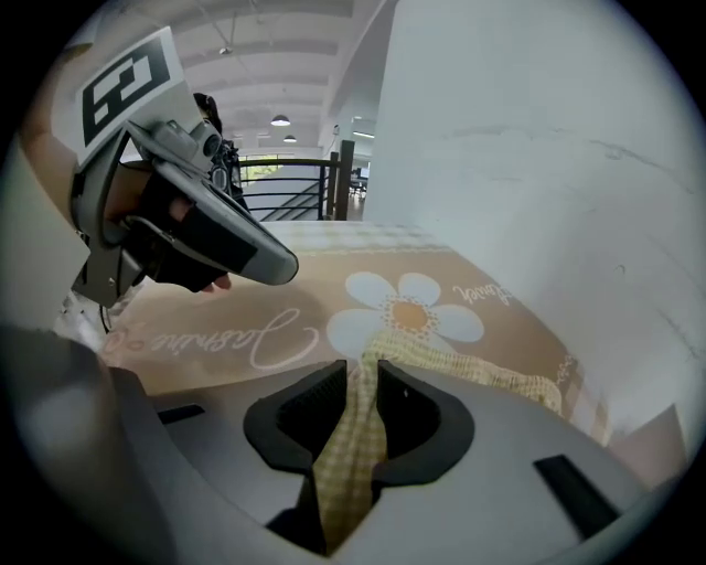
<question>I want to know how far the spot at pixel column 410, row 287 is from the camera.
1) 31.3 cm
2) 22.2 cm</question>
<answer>2</answer>
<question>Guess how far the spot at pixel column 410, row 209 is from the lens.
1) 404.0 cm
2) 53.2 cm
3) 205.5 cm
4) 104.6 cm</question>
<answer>2</answer>
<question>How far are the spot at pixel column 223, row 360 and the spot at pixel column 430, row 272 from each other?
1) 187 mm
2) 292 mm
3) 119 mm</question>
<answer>2</answer>
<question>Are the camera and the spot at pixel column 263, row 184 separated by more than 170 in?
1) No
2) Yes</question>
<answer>1</answer>
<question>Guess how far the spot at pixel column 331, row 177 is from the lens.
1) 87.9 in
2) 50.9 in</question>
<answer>1</answer>
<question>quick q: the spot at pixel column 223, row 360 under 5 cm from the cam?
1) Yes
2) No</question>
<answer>2</answer>
